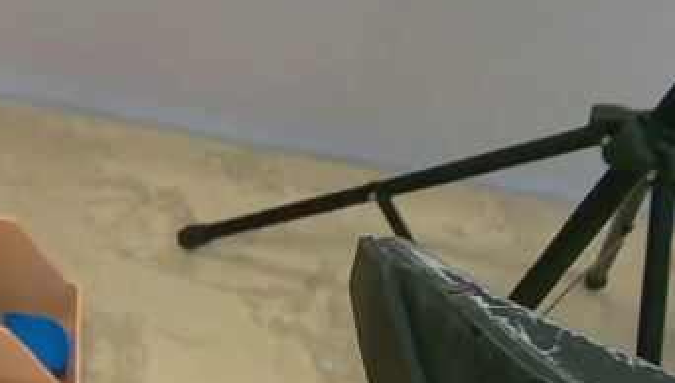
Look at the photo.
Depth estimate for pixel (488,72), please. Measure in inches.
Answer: 33 in
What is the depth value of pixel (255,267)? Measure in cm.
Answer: 68 cm
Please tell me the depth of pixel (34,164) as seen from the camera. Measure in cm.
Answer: 65 cm
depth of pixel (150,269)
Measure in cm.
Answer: 63 cm
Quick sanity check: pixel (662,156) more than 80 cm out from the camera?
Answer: No
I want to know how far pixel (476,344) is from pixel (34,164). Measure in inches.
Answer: 24 in
